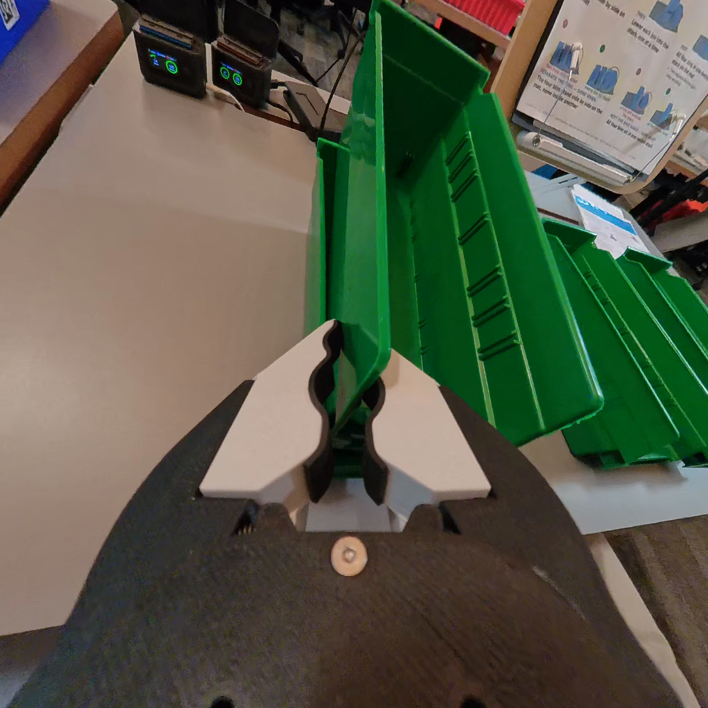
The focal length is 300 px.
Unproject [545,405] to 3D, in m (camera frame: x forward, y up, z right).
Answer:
(0.146, -0.025, 0.094)

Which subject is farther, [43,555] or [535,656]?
[43,555]

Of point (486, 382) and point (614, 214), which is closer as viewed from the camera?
point (486, 382)

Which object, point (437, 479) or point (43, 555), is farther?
point (43, 555)

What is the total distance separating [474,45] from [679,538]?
8.020ft

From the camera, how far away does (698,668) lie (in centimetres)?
104.8

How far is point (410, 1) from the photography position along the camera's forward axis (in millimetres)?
1237

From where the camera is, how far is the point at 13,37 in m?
0.331

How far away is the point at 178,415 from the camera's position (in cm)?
22.4

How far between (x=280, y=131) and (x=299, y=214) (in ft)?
0.599

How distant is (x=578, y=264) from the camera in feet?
1.398

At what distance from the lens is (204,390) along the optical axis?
0.783 ft

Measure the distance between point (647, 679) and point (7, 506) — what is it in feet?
0.908

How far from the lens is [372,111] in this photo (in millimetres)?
155

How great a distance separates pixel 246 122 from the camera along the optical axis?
431 mm

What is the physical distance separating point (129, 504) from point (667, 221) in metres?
4.085

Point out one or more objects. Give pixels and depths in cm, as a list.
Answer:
- beige table [153,268]: 27.3 cm
- stand [613,76]: 37.6 cm
- tilted green bin [440,268]: 22.6 cm

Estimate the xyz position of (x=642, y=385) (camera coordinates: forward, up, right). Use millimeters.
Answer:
(279, -30, 271)
